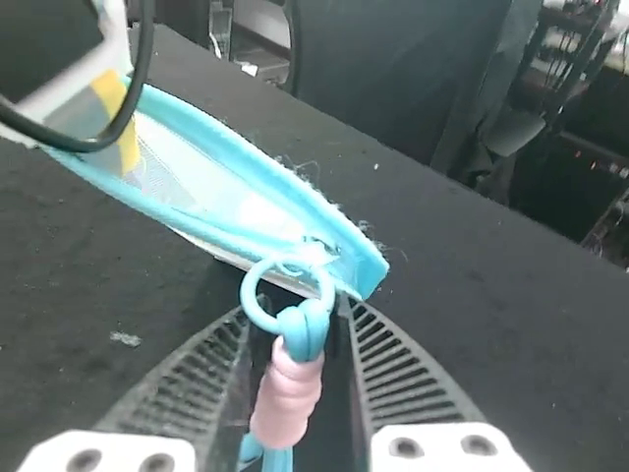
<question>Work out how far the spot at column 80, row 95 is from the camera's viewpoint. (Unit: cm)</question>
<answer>12.9</answer>
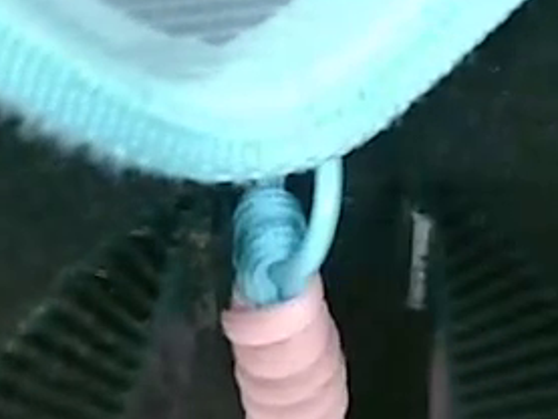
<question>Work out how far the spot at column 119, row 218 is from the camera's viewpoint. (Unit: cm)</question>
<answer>13.6</answer>
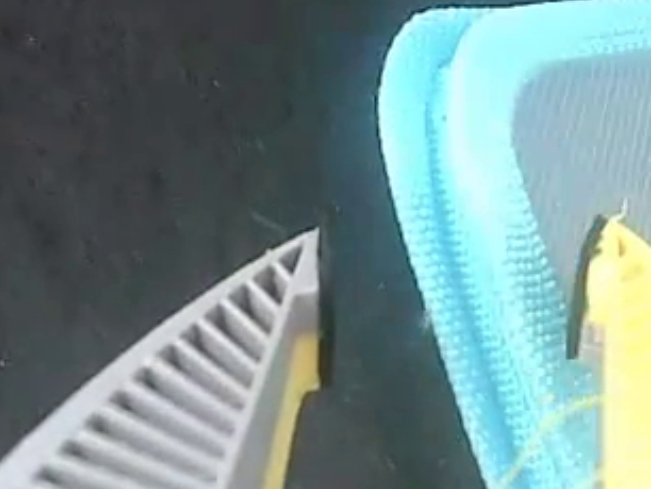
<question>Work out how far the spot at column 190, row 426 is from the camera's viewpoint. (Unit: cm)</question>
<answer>10.2</answer>
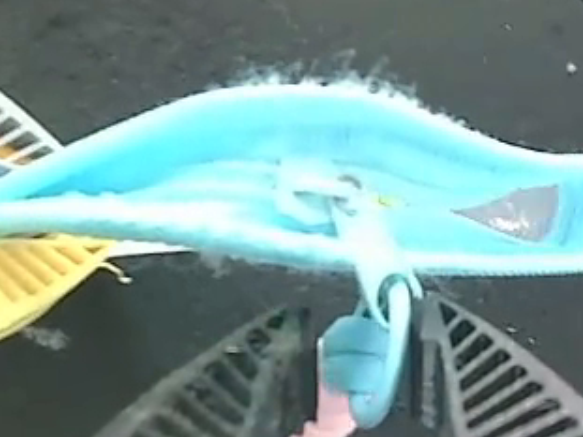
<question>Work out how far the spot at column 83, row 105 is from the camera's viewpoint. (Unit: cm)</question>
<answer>33.5</answer>
